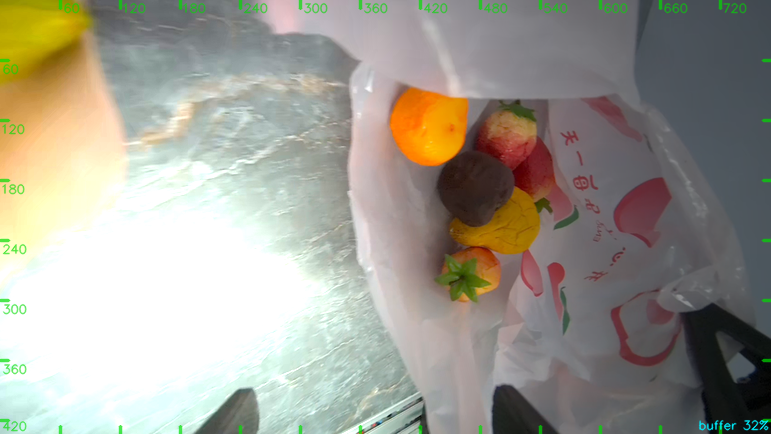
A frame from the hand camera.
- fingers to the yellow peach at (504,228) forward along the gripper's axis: 0.198 m
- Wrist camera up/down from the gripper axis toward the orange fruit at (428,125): up
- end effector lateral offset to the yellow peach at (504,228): right: 0.132 m
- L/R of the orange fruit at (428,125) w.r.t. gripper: right
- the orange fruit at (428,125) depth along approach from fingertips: 0.162 m
